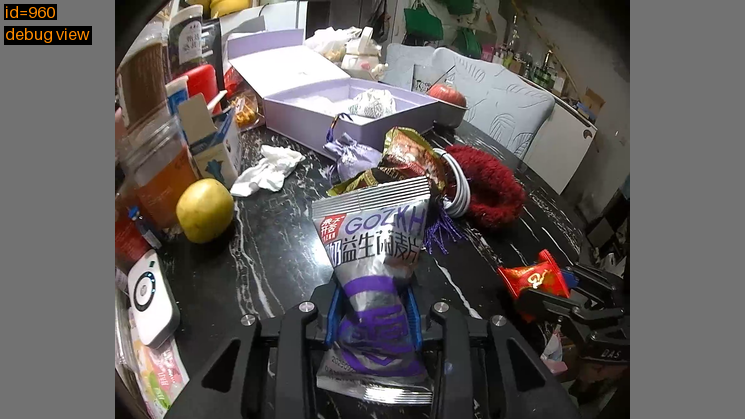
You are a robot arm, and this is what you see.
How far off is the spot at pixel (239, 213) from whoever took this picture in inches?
7

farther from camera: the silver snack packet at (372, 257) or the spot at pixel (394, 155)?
spot at pixel (394, 155)

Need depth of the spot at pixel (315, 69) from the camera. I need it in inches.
13

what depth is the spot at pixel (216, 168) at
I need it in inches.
6

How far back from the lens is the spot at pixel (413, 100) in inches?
13

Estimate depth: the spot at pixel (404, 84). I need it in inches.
32

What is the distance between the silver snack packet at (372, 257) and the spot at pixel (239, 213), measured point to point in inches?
6

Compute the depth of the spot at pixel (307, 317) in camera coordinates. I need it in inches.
3

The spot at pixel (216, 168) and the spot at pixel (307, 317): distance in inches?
8

